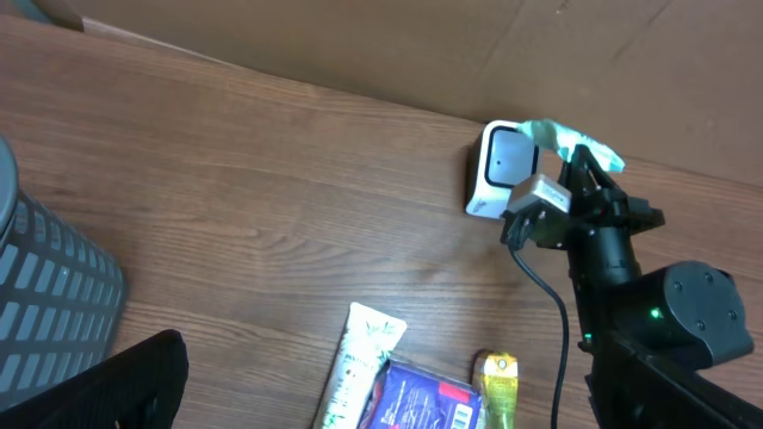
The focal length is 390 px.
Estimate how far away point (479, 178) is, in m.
0.534
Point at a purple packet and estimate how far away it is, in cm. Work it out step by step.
Position in the image: (420, 400)
Opposite edges: (372, 394), (478, 394)
Size in the image = 478 - 372 = 106 px
Physical size ≈ 12.5 cm
Depth = focal length × physical size / size in the image = 390 × 12.5 / 106 = 46.0 cm
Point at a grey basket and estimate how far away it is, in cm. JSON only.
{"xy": [62, 280], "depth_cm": 33.4}
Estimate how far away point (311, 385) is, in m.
0.479
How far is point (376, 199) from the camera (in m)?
0.574
